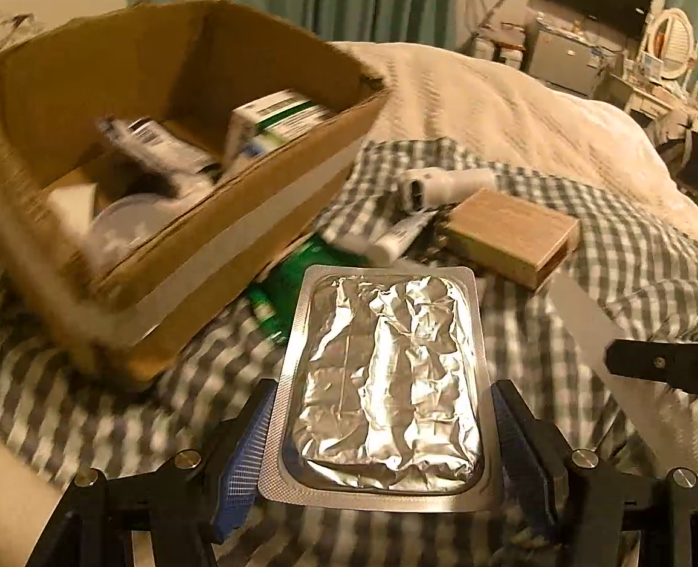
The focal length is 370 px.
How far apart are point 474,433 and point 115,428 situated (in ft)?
0.609

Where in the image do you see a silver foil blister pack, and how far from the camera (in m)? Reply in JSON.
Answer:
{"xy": [387, 385], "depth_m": 0.110}

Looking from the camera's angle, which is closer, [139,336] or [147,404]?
[139,336]

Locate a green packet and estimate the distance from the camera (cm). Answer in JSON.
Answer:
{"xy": [278, 300], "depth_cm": 24.7}

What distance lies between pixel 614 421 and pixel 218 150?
41.5cm

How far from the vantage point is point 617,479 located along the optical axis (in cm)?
5.8

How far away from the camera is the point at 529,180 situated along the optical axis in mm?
365

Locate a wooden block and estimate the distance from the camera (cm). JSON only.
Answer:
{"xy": [511, 234], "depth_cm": 27.4}

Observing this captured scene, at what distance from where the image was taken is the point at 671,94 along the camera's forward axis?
1377 mm

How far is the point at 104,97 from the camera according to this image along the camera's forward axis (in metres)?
0.254

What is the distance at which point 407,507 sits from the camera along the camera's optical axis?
8.9 cm

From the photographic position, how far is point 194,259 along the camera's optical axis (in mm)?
150

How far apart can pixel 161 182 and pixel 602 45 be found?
2.589 meters

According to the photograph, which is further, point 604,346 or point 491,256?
point 491,256

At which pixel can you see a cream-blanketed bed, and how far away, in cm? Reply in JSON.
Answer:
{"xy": [520, 119], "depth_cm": 48.0}

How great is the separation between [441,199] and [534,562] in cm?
29.9

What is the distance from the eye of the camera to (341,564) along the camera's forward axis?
14.4 centimetres

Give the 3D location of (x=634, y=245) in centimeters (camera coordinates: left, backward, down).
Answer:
(-25.4, -26.0, -3.6)

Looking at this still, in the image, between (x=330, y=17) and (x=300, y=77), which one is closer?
(x=300, y=77)

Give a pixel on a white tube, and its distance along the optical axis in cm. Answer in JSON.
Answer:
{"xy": [393, 240], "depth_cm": 27.0}

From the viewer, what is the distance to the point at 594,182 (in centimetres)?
43.6

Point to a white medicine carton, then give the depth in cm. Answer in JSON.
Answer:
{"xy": [272, 119], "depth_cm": 26.7}

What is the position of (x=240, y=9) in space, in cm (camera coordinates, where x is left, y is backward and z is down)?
(11.4, -28.2, -26.7)
